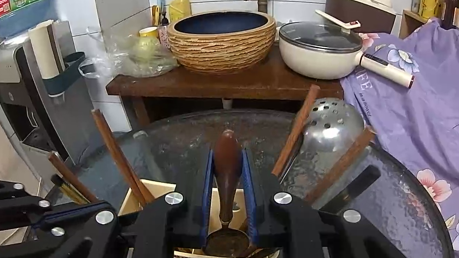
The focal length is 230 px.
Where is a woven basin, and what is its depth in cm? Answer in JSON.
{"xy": [223, 45], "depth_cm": 65.1}
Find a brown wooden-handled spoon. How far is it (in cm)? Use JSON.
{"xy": [226, 163], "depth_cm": 11.1}
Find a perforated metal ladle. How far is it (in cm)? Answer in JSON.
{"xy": [332, 130], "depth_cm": 17.3}
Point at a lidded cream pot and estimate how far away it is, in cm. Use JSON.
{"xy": [319, 48], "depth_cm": 60.0}
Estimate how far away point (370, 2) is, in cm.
68.1
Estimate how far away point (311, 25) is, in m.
0.746
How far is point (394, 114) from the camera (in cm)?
54.8
